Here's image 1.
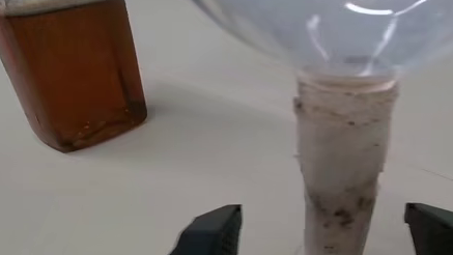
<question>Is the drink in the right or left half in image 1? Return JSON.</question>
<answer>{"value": "left"}</answer>
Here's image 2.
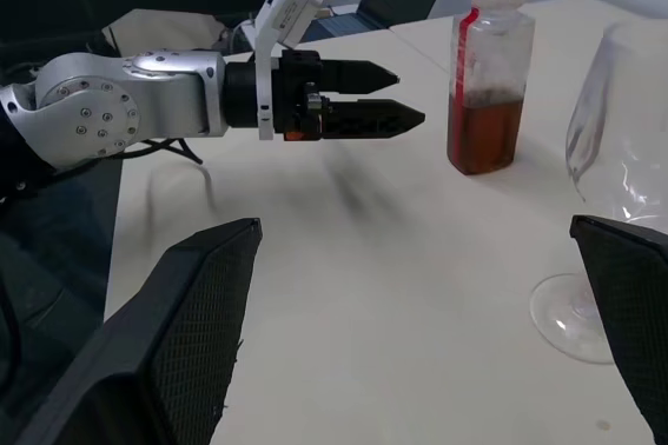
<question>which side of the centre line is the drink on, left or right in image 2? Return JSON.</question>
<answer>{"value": "right"}</answer>
